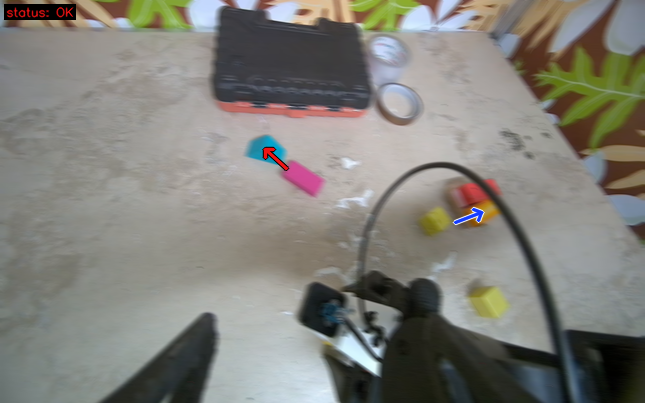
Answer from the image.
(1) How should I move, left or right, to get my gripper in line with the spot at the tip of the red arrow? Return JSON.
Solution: {"answer": "left"}
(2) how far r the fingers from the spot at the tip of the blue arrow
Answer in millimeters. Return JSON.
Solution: {"answer_mm": 380}
